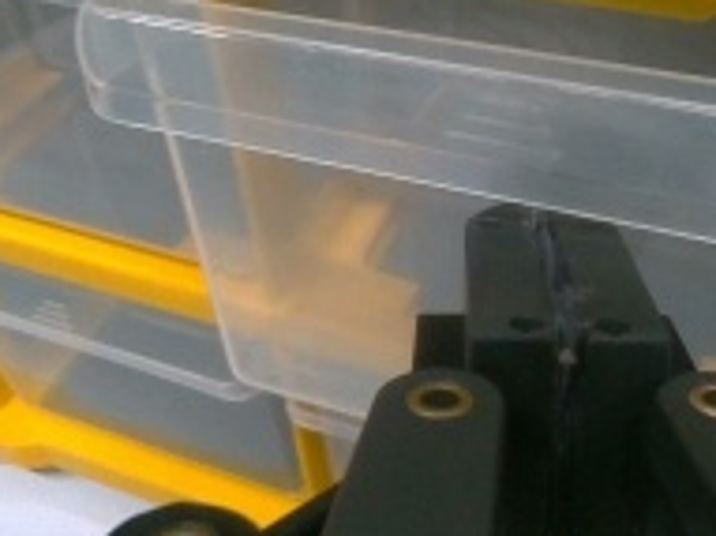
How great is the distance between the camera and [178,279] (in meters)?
0.190

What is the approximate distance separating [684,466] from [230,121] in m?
0.078

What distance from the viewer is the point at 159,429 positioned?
262mm

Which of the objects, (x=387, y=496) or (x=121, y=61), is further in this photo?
(x=121, y=61)

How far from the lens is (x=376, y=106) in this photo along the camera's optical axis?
89mm

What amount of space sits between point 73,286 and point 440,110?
0.489ft

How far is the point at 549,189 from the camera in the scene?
0.083 meters

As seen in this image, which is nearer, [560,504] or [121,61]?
[560,504]

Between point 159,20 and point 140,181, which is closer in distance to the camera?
point 159,20

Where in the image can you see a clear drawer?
[597,155]

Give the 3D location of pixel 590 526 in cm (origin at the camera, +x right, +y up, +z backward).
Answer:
(2.4, -2.7, -8.3)

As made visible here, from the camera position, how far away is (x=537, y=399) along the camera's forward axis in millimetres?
80

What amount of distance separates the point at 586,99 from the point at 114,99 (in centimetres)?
7.3

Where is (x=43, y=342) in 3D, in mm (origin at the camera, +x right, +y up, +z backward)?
(-91, -22, -252)

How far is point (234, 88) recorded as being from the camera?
11.3cm

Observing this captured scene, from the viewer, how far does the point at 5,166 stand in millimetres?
198

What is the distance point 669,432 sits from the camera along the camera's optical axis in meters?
0.068

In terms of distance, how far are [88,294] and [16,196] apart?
2.8cm
